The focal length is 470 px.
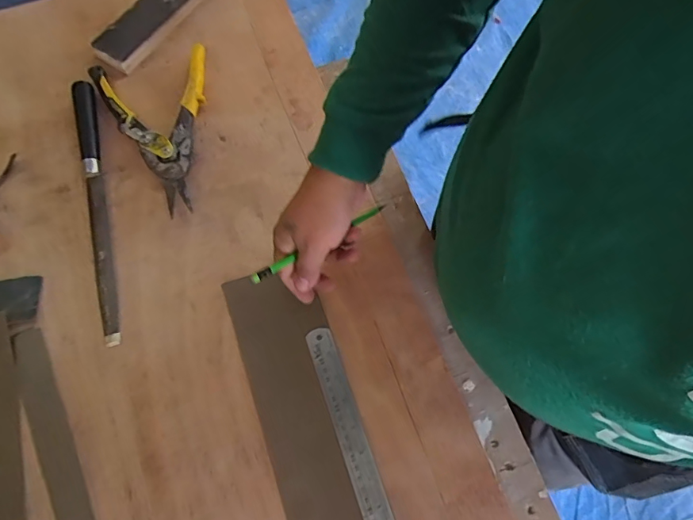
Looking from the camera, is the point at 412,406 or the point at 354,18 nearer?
the point at 412,406

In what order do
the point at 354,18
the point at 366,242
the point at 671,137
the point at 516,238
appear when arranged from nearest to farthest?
the point at 671,137, the point at 516,238, the point at 366,242, the point at 354,18

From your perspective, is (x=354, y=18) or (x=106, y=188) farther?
(x=354, y=18)

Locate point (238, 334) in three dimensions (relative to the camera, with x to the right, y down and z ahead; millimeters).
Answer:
(-114, 79, 501)

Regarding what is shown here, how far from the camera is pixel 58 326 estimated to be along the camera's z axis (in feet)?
1.667

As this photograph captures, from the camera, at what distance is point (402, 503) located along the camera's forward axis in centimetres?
45.9

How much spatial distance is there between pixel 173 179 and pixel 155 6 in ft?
0.870

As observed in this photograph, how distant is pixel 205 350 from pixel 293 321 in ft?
0.321

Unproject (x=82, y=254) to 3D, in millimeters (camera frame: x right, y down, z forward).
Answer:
(-297, -7, 532)

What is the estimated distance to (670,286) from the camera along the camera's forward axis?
0.679ft

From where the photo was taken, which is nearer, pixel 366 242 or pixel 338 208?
pixel 338 208

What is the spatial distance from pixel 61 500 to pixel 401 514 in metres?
0.329

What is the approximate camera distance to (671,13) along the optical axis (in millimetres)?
165

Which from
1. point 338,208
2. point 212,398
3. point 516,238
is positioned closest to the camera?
point 516,238

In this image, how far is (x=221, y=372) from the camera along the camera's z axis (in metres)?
0.497

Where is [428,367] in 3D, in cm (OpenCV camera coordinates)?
(8.8, 11.5, 50.7)

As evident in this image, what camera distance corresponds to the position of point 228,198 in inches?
22.16

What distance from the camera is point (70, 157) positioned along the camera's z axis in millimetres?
589

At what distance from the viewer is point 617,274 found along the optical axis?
227 mm

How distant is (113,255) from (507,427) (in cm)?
46.9

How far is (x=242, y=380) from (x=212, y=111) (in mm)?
334

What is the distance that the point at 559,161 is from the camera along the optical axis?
22.8 centimetres
